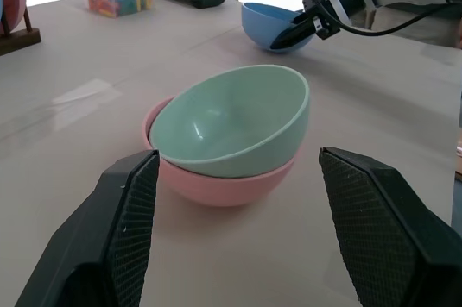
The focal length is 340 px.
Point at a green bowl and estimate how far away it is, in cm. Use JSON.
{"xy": [237, 125], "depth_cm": 31.9}
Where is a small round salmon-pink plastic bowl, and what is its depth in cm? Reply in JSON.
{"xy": [214, 191], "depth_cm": 23.2}
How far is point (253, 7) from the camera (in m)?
0.594
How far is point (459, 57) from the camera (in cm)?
62.0
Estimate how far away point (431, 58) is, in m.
0.597
